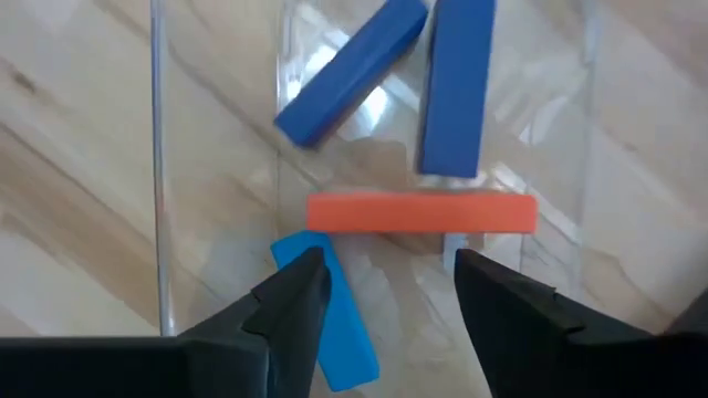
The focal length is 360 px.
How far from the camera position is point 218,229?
179mm

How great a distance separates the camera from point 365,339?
164 mm

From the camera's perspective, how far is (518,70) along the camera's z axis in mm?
168

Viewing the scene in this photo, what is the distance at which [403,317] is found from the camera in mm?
180

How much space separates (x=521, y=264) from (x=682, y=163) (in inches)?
3.54

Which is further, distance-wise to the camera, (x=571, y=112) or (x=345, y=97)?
(x=571, y=112)

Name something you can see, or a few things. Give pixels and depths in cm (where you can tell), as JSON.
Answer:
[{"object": "light blue block", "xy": [331, 321]}, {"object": "orange bar", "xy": [420, 212], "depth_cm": 13.7}]

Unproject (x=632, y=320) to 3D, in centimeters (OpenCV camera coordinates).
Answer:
(13.7, 6.0, 17.8)

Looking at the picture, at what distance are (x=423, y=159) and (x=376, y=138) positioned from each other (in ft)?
0.095

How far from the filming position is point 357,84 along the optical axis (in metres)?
0.143

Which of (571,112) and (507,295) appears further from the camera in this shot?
(571,112)

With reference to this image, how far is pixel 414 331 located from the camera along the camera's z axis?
18.1 cm

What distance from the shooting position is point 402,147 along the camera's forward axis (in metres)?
0.173

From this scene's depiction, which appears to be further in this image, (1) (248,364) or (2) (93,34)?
(2) (93,34)

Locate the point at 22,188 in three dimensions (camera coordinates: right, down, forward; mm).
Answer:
(-170, -7, 179)

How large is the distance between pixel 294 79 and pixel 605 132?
0.150m

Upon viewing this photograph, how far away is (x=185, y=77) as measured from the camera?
6.77 inches

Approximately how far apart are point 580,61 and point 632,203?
0.241ft
